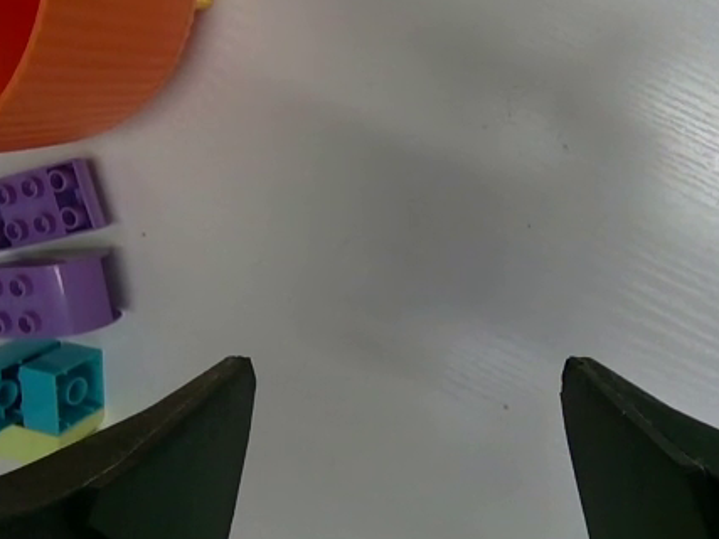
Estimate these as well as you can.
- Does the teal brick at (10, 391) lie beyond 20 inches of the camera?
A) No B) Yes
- A)
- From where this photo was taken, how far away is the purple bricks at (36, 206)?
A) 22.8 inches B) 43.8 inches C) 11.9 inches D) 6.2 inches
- C)
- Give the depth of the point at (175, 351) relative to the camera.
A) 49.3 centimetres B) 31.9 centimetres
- B)
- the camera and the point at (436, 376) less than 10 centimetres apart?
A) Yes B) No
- B)
